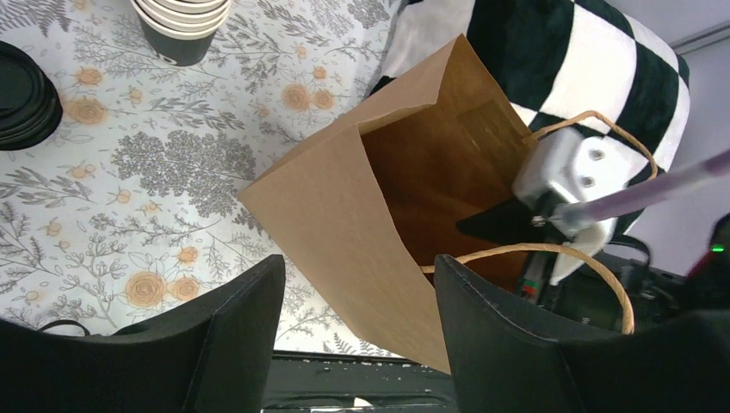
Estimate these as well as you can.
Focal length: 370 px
Next, the distance between the point at 365,43 and the point at 264,99. Give it in mm. A rough figure will do.
Straight line: 193 millimetres.
Could you tell me how far apart the point at 569,43 and the point at 37,280 really are, in mm? A rough figure will do.
Best guess: 698 millimetres.
Is the point at 330,107 farther from the camera than the point at 489,107, or is it the other way around?
It would be the point at 330,107.
how far away is the point at 37,280 from the camera in this shot
Give it in mm. A rough figure will do.
Approximately 367 millimetres.
